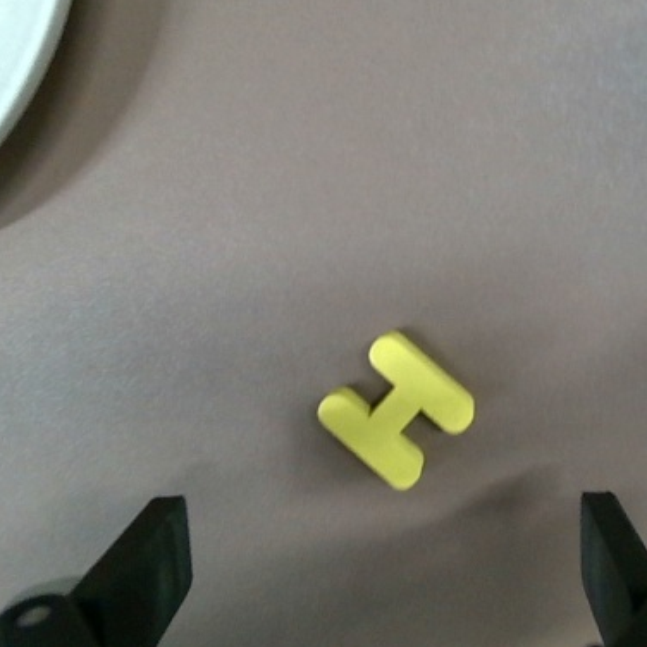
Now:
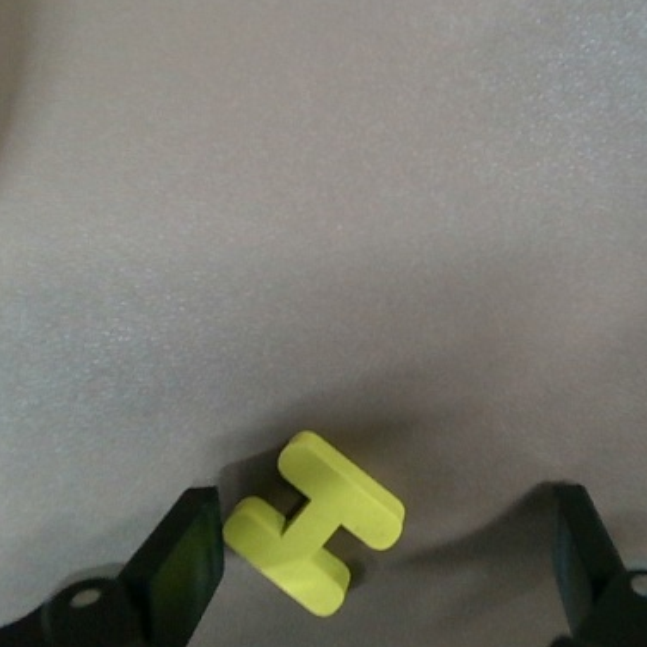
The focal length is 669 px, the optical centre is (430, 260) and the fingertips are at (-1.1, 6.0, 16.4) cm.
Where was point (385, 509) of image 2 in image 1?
[459, 398]
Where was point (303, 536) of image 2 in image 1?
[388, 418]
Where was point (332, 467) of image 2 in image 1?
[415, 361]
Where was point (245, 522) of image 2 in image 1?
[337, 406]
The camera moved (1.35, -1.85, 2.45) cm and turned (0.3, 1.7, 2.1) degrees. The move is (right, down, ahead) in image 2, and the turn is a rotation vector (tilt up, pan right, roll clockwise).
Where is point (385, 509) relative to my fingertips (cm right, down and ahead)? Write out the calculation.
Same point in image 1: (459, 398)
Lens distortion: small
Corrected for the turn = (459, 398) rotated by (-0.3, -1.7, -2.1) degrees = (444, 401)
Disparity in y = 401 - 509 = -108 px
Pixels from centre = 401 - 260 = 141 px
Depth = (focal length * move down - pixels from centre * move ahead) / disparity = (669 * (-1.85) - 141 * 2.45) / (-108) = (-1237.65 - 345.45) / (-108) = -1583.1 / (-108) = 14.7 cm
Right of the camera = (x - centre x) * depth / focal length = (385 - 430) * 14.7 / 669 = -1.0 cm
Down from the camera = (y - centre y) * depth / focal length = (509 - 260) * 14.7 / 669 = 5.5 cm
Offset = (right, down, depth) - fingertips = (-1.0, 5.5, 14.7) - (-1.1, 6.0, 16.4) = (0.1, -0.5, -1.7) cm
Would closing now pinch that exact spot? yes
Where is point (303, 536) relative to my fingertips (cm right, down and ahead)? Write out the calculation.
Same point in image 1: (388, 418)
Lens distortion: small
Corrected for the turn = (388, 418) rotated by (-0.3, -1.7, -2.1) degrees = (374, 424)
Disparity in y = 424 - 536 = -112 px
Pixels from centre = 424 - 260 = 164 px
Depth = (focal length * move down - pixels from centre * move ahead) / disparity = (669 * (-1.85) - 164 * 2.45) / (-112) = (-1237.65 - 401.8) / (-112) = -1639.45 / (-112) = 14.6 cm
Right of the camera = (x - centre x) * depth / focal length = (303 - 430) * 14.6 / 669 = -2.8 cm
Down from the camera = (y - centre y) * depth / focal length = (536 - 260) * 14.6 / 669 = 6.0 cm
Offset = (right, down, depth) - fingertips = (-2.8, 6.0, 14.6) - (-1.1, 6.0, 16.4) = (-1.7, 0.0, -1.8) cm
Would closing now pinch that exact spot? yes
